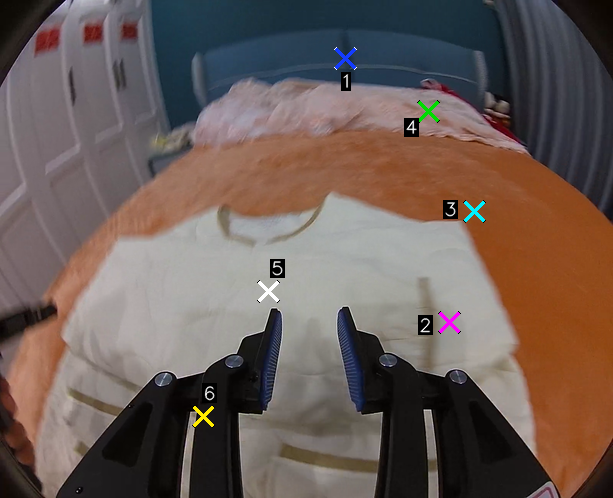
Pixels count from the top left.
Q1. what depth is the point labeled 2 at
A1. From the viewpoint of this photo, the point labeled 2 is 0.166 m away.

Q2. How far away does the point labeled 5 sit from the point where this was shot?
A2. The distance between the lens and the point labeled 5 is 0.214 m.

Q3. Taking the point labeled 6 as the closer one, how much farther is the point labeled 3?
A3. The camera's distance to the point labeled 3 is greater than its distance to the point labeled 6 by 0.297 m.

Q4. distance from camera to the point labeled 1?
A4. The point labeled 1 appears at a camera distance of 0.988 m.

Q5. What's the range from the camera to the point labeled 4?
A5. The point labeled 4 has a depth from the camera of 0.812 m.

